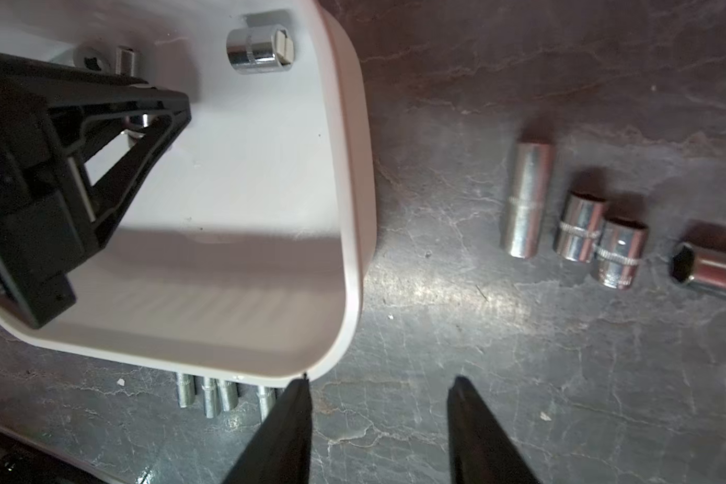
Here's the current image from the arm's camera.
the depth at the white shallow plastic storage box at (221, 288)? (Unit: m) Its depth is about 0.219 metres.
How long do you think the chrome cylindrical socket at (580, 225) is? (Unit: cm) Looks like 2.7 centimetres.
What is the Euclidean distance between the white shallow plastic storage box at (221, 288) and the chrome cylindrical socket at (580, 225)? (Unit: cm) Around 19.8 centimetres.
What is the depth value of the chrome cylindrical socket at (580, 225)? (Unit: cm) Approximately 14.7 centimetres.
